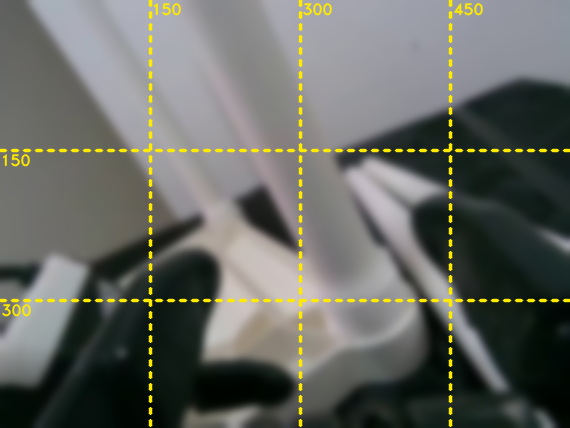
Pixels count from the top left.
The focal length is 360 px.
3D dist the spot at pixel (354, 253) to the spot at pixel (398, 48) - 45 cm.
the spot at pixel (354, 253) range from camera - 20 cm.
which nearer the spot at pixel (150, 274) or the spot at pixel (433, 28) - The spot at pixel (150, 274).
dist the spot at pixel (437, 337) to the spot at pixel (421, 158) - 30 cm.
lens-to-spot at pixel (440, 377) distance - 21 cm.
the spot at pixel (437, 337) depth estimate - 22 cm.
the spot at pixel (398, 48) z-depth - 54 cm.
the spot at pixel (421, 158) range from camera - 48 cm.
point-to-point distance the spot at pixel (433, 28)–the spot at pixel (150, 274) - 59 cm.
